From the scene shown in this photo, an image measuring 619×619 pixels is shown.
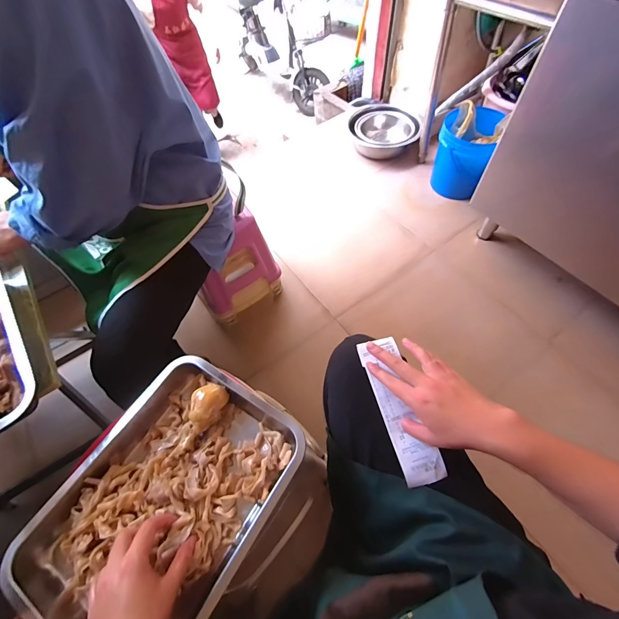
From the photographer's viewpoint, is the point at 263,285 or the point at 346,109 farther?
the point at 346,109

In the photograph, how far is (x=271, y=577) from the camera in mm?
817

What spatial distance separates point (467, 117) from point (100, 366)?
1.485 m

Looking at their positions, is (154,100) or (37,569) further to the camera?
(154,100)

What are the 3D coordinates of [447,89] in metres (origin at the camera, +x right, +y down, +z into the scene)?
(0.635, -1.012, 1.461)

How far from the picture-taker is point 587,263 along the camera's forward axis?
1.372 metres

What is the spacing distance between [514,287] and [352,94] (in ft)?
5.714

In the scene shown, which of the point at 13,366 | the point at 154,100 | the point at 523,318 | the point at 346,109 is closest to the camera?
the point at 13,366

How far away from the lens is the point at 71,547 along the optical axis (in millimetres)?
425

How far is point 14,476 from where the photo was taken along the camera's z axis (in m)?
0.902

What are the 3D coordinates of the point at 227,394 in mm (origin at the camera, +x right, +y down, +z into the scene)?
(-132, 138, 512)

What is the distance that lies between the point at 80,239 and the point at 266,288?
60.0cm

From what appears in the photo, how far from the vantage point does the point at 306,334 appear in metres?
1.154

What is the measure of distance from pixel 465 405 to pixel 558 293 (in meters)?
0.871

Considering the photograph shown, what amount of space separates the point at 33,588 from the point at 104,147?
0.601 m

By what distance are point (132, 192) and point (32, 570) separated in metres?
0.568

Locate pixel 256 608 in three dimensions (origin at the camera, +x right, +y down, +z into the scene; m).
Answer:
(-0.131, 0.736, 0.784)

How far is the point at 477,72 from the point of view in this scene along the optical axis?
4.524 feet

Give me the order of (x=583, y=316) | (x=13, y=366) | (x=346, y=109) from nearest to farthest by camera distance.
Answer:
(x=13, y=366)
(x=583, y=316)
(x=346, y=109)

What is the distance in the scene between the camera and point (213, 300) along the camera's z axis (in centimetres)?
108.0

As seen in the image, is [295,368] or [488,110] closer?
[295,368]

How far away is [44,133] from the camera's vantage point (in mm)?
431

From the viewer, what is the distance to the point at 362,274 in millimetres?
1225
